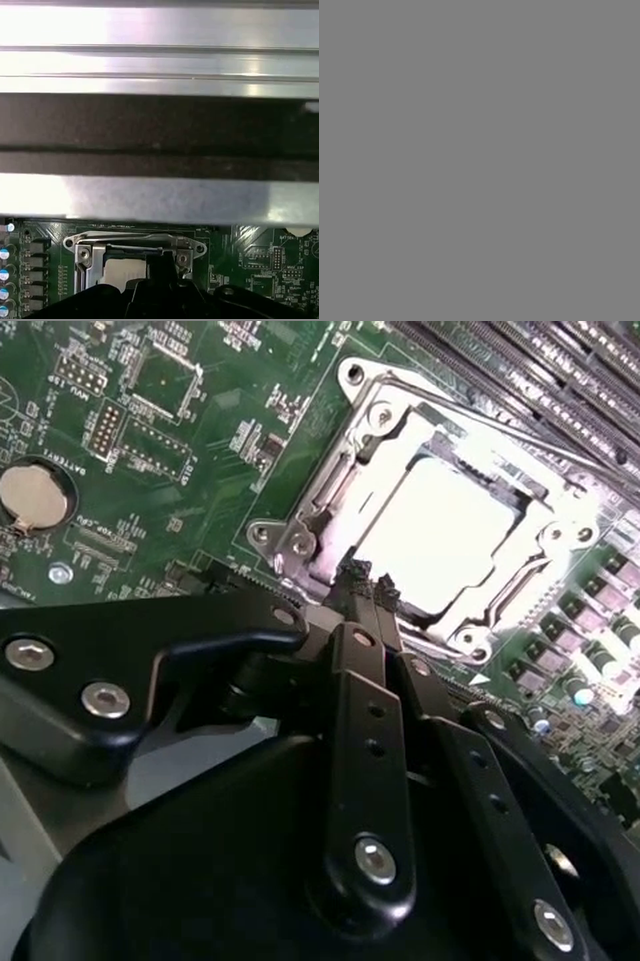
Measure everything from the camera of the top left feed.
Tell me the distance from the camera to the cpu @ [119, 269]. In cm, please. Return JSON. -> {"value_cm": 17.9}
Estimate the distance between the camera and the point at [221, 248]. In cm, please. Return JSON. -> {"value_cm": 18.8}
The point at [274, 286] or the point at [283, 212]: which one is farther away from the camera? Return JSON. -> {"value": "point at [274, 286]"}
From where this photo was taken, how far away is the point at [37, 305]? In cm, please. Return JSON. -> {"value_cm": 18.1}
